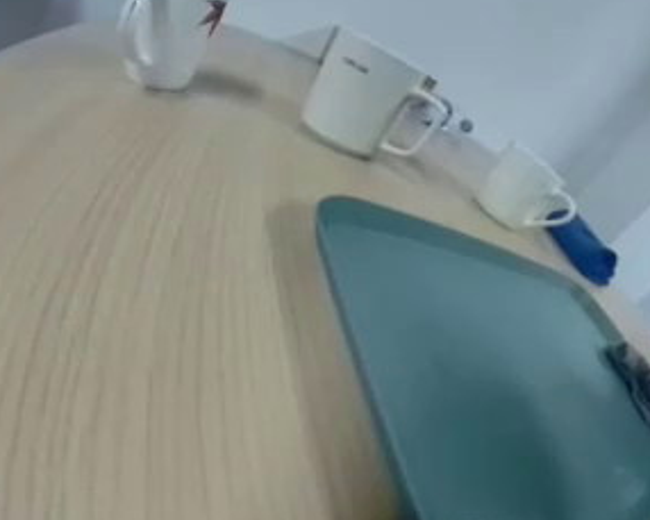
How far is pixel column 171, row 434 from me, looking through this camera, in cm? about 9.5 cm
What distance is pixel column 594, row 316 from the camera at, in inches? about 11.4 in
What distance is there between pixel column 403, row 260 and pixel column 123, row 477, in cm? about 18.0 cm
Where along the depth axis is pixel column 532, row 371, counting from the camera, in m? about 0.174 m
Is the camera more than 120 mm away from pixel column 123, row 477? no
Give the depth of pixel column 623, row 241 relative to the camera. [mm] about 878 mm
